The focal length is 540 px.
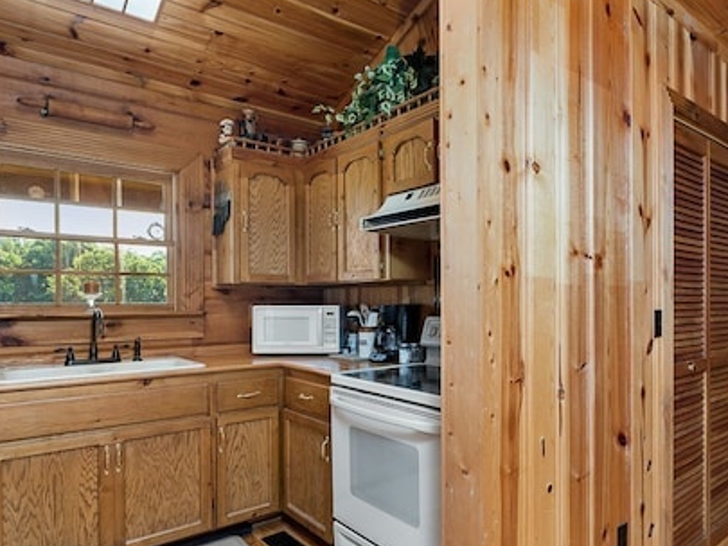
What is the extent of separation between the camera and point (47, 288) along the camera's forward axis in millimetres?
3049

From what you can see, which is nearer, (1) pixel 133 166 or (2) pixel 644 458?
(2) pixel 644 458

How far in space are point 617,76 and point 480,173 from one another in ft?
2.77

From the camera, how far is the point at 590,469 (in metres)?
1.66

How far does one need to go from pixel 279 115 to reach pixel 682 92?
2480 mm

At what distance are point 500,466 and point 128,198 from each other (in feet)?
8.92

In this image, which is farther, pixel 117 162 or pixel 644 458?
pixel 117 162

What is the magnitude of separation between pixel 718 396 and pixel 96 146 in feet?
11.4

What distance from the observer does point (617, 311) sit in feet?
5.89

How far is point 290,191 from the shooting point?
11.3ft

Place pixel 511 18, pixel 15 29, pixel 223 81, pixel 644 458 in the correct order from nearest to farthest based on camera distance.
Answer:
pixel 511 18
pixel 644 458
pixel 15 29
pixel 223 81

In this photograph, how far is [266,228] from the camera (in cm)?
336

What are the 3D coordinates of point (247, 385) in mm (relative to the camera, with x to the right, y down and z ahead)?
(-580, 577, 2786)

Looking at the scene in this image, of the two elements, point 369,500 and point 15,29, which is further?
point 15,29

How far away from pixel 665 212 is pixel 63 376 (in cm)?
267

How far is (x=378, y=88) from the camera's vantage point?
9.80ft

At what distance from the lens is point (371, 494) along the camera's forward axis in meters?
2.12

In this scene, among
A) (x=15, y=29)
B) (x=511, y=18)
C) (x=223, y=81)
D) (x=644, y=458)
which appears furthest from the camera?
(x=223, y=81)

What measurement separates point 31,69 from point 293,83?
4.52ft

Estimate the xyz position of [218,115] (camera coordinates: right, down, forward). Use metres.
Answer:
(-0.88, -0.97, 3.52)

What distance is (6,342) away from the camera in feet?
9.47

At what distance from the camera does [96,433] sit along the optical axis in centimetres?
241

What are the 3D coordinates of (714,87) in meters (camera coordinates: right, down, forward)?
(1.61, -0.85, 2.34)
